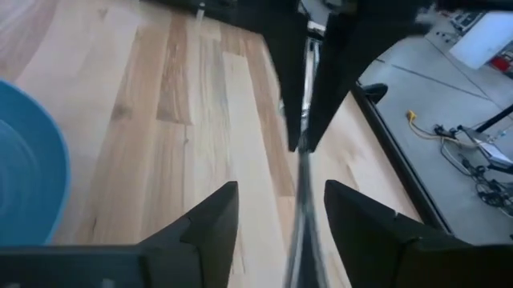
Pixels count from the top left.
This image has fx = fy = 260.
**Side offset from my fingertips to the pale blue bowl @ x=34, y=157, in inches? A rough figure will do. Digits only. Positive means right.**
-7

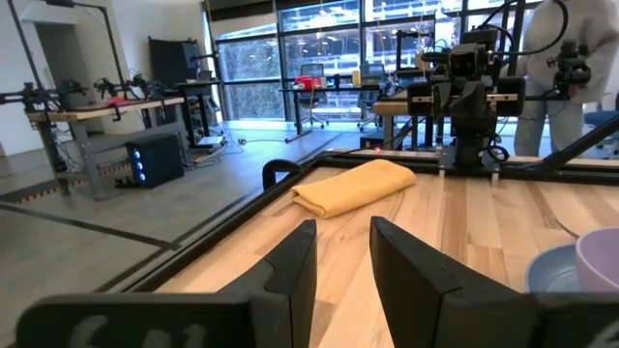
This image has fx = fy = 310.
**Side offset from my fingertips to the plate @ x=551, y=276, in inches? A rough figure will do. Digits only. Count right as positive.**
10

